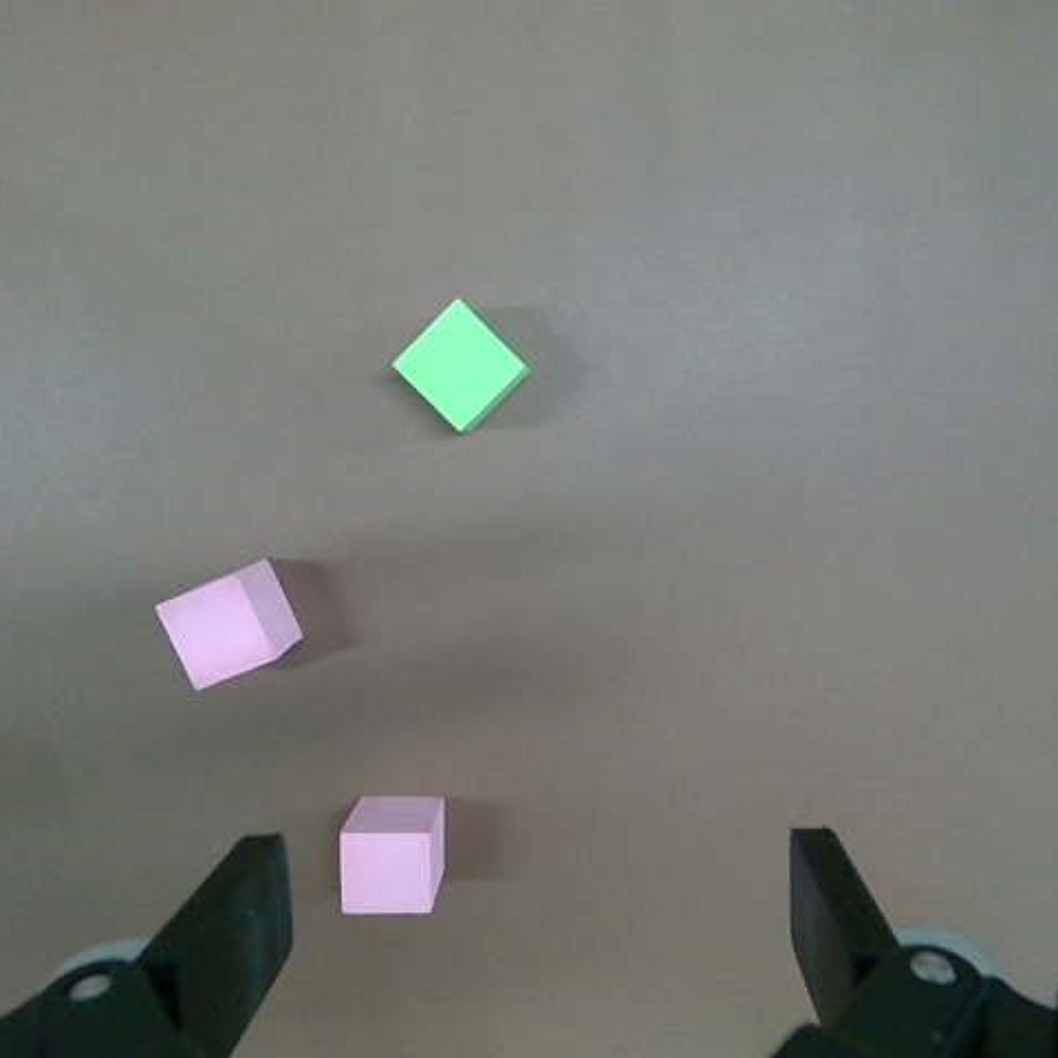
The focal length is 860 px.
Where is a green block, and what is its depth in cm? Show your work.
Pixel: (457, 362)
Edge pixels: (424, 331), (498, 404)
Span in the image = √((498 - 424)² + (404 - 331)²) = 104 px
Physical span ≈ 6.6 cm
Depth = focal length · physical span / span in the image = 860 · 6.6 / 104 = 54.6 cm
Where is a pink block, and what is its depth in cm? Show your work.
Pixel: (232, 622)
Edge pixels: (176, 649), (287, 601)
Span in the image = √((287 - 176)² + (649 - 601)²) = 121 px
Physical span ≈ 7.7 cm
Depth = focal length · physical span / span in the image = 860 · 7.7 / 121 = 54.7 cm
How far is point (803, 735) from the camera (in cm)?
63.7
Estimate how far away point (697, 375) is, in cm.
60.0
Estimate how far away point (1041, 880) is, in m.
0.65
